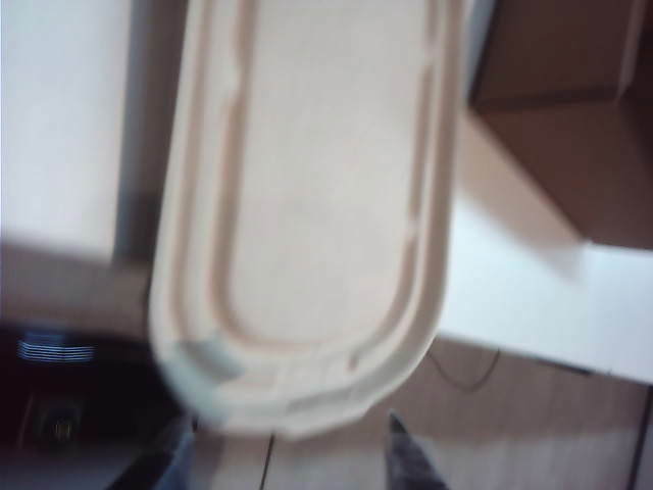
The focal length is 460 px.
In the real scene, the spot at pixel (316, 458) and the spot at pixel (221, 338) are separated by 98.4 centimeters, point to point.
Comparing how far the spot at pixel (190, 143) and the spot at pixel (464, 45) are from the camera, the farther is the spot at pixel (464, 45).
The real-world distance between the spot at pixel (223, 227) and the spot at pixel (225, 98) is approximately 3.4 centimeters.
The distance from the camera to the spot at pixel (223, 227) is 12.7 centimeters.
The spot at pixel (443, 81) sits 19.4 centimeters from the camera.
